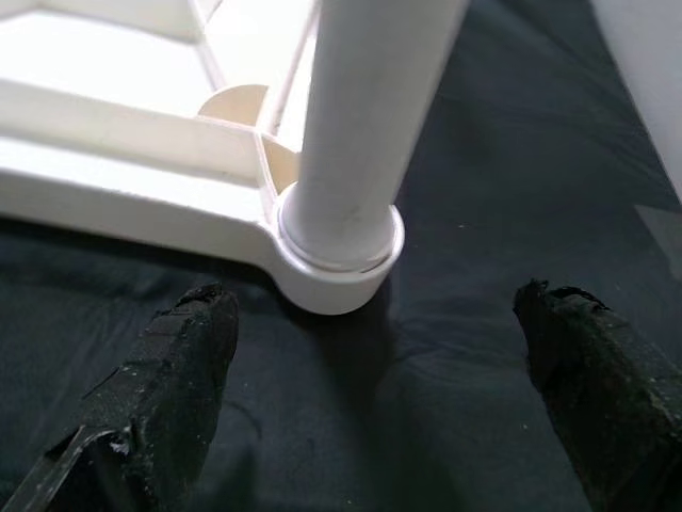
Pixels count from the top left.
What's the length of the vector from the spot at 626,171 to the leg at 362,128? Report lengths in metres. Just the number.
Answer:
0.276
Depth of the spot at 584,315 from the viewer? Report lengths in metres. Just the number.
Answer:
0.079
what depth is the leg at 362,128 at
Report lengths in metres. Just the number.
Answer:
0.109
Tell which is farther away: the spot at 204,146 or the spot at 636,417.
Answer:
spot at 204,146
